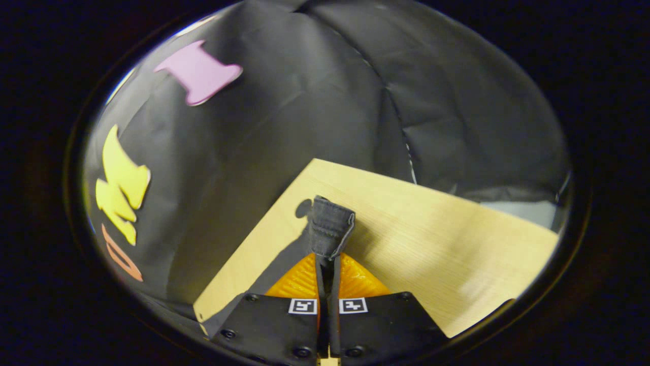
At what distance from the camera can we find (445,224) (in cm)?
15.4

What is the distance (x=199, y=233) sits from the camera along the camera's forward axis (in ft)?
1.23

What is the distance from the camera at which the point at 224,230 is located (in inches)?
16.99

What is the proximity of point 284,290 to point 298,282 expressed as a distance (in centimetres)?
1.2

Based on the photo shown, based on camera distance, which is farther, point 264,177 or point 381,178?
point 264,177

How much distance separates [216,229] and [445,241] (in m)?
0.56

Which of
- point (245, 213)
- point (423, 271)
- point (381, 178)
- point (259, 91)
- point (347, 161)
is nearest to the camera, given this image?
point (423, 271)

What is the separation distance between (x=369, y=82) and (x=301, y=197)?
514 mm

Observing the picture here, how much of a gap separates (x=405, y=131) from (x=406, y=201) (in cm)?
58.1

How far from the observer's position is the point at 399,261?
0.16 meters

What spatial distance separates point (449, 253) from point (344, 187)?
0.782 feet

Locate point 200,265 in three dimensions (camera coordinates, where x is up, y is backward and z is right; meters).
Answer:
(-0.325, -0.390, -0.459)

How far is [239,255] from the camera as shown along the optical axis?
416 millimetres

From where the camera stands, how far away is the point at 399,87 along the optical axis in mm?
470

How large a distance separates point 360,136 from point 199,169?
50.6cm

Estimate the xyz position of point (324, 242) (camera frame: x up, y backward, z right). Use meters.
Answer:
(-0.053, -0.129, -0.001)

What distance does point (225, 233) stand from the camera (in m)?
0.44

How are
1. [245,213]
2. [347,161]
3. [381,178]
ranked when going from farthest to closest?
[347,161]
[245,213]
[381,178]

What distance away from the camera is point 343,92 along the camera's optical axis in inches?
17.66

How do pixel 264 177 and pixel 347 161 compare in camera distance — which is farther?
pixel 347 161

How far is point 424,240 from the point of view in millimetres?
161

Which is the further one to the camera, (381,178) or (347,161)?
(347,161)

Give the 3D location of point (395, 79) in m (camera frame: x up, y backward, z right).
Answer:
(0.465, -0.444, 0.264)
